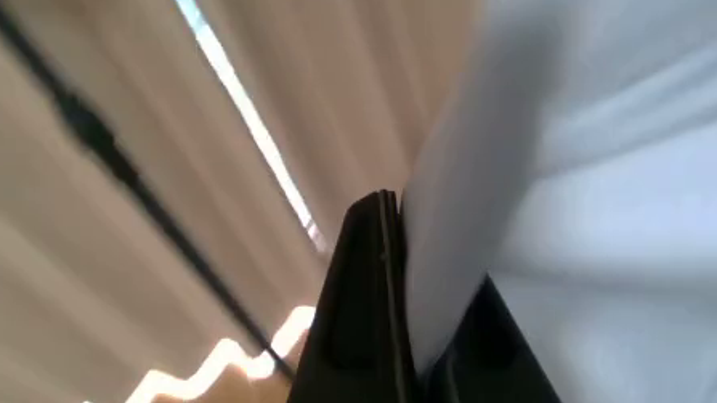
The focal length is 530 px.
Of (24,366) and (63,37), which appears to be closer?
(63,37)

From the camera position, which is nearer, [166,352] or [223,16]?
[223,16]

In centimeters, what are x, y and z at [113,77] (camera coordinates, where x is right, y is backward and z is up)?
(-28.4, -60.9, 14.2)

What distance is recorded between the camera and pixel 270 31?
2.015ft

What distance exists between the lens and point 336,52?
667 millimetres

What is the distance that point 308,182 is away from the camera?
767 millimetres

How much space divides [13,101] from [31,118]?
0.024 meters

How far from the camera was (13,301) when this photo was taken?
0.761 metres

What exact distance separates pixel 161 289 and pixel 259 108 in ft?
1.189

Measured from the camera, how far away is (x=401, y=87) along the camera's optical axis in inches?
28.86

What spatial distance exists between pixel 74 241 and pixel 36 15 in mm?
313

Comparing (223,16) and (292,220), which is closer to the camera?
(223,16)

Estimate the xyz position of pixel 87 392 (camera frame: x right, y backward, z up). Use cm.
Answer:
(-50.7, -94.7, -35.8)

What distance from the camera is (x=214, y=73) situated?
618mm

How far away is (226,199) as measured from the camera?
2.486 feet

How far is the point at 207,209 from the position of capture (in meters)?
0.769

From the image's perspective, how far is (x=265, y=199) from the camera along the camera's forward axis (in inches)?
30.03

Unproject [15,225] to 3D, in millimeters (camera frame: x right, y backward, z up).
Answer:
(-449, -675, -32)

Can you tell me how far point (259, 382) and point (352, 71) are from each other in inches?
26.23

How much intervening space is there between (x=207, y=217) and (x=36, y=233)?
8.90 inches

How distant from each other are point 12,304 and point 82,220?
0.202 m
